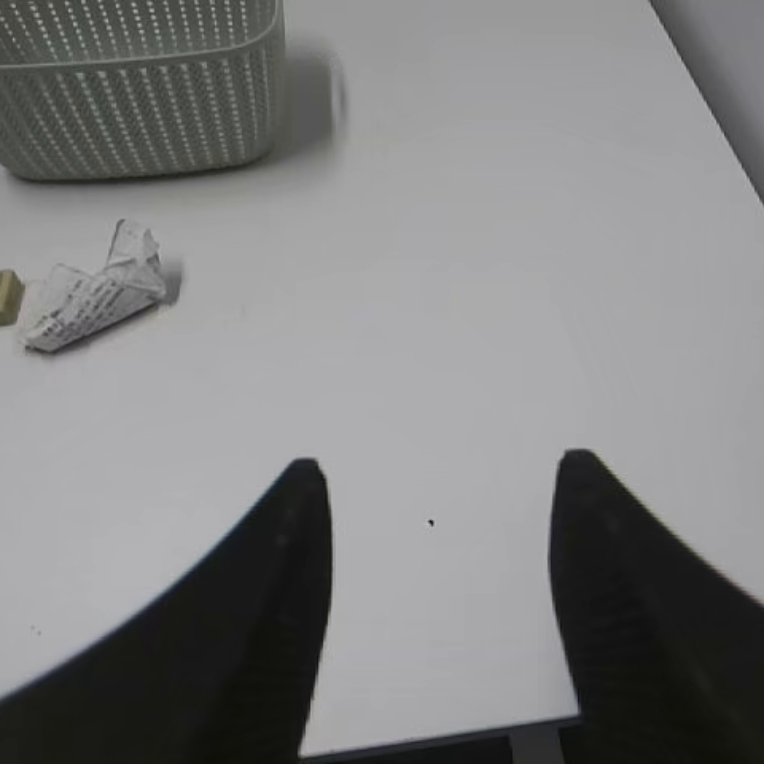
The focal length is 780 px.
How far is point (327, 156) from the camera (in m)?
0.51
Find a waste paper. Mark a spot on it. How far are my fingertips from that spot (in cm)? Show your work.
Where the fingertips would meet: at (444, 517), depth: about 12.1 cm
Waste paper: at (93, 295), depth: about 41.2 cm
Ahead = object depth - fingertip depth = 41.2 - 12.1 = 29.1 cm
Right of the fingertips: about -18.7 cm
Down from the fingertips: about -5.6 cm
Total distance = sqrt(ahead^2 + right^2 + down^2) = sqrt(29.1^2 + (-18.7)^2 + (-5.6)^2) = 35.0 cm
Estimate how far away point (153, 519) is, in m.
0.36
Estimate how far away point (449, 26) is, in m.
0.60
